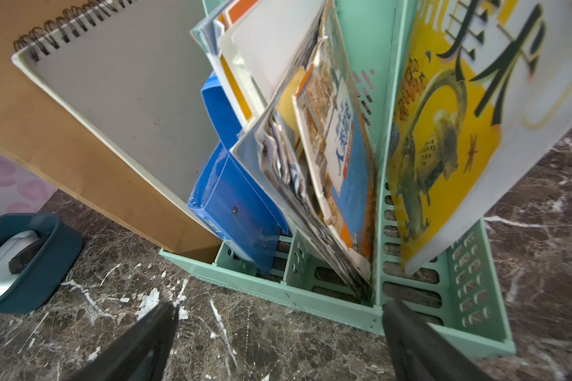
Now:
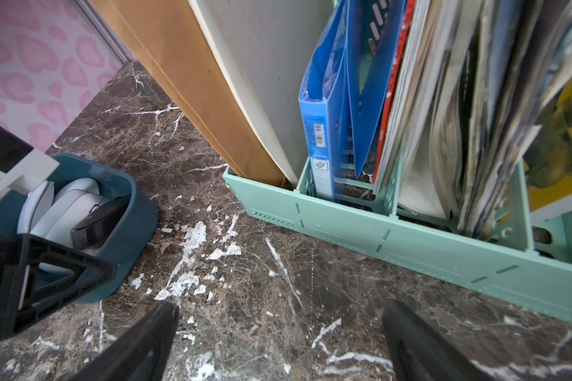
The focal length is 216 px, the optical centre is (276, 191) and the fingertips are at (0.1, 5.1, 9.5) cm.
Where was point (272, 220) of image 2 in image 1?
[214, 282]
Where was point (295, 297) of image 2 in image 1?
[232, 357]
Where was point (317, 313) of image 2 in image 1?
[249, 372]
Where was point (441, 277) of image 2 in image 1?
[351, 324]
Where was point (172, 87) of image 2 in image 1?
[93, 205]
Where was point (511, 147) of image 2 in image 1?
[324, 237]
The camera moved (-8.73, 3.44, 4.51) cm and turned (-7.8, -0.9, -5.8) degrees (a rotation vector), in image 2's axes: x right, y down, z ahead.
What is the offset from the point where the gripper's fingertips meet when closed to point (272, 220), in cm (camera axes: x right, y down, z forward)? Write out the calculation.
In image 1: (214, 282)
Lens distortion: small
Corrected for the turn = (214, 282) rotated by (7.8, 0.9, 5.8) degrees = (213, 243)
Shift in x = 213 - 272 = -59 px
Pixels from centre = 213 - 276 = -63 px
Depth = (focal length × move right - pixels from centre × move ahead) / shift = (216 × (-8.73) - (-63) × 4.51) / (-59) = (-1885.68 - (-284.13)) / (-59) = -1601.55 / (-59) = 27.1 cm
Right of the camera ≈ -0.6 cm
Down from the camera ≈ 3.4 cm
Offset = (right, down, depth) - fingertips = (-0.6, 3.4, 27.1) - (0.1, 5.1, 9.5) = (-0.7, -1.7, 17.6) cm
Between the fingers? no
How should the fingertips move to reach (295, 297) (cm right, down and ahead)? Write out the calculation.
In image 1: (232, 357)
Lens distortion: small
Corrected for the turn = (232, 357) rotated by (7.8, 0.9, 5.8) degrees = (225, 310)
Shift in x = 225 - 295 = -70 px
Pixels from centre = 225 - 276 = -51 px
Depth = (focal length × move right - pixels from centre × move ahead) / shift = (216 × (-8.73) - (-51) × 4.51) / (-70) = (-1885.68 - (-230.01)) / (-70) = -1655.67 / (-70) = 23.7 cm
Right of the camera ≈ 2.1 cm
Down from the camera ≈ 10.8 cm
Offset = (right, down, depth) - fingertips = (2.1, 10.8, 23.7) - (0.1, 5.1, 9.5) = (2.0, 5.7, 14.2) cm
Between the fingers? no
